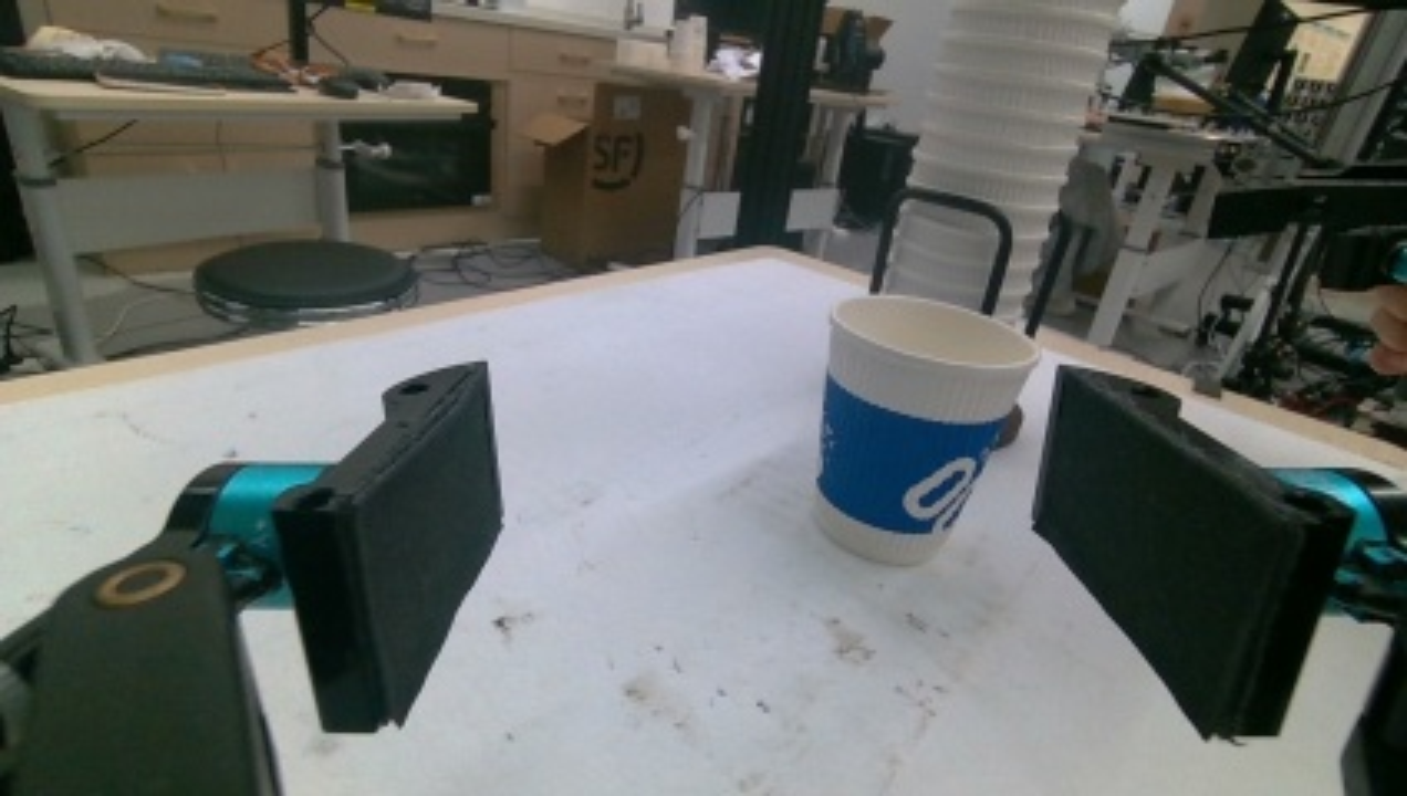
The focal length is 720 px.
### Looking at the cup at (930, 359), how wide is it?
64 millimetres

